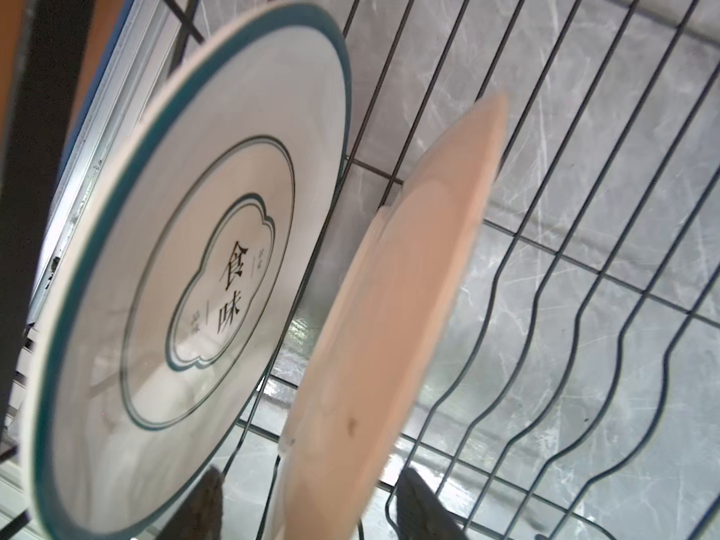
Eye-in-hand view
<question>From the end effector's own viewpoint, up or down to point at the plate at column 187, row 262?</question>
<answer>Up.</answer>
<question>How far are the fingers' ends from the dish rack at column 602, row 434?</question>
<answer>About 24.7 cm.</answer>
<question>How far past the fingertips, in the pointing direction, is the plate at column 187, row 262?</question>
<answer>About 3.6 cm.</answer>
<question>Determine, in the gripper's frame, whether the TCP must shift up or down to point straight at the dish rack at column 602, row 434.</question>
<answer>Down.</answer>
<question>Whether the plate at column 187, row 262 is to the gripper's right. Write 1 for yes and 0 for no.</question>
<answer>0</answer>
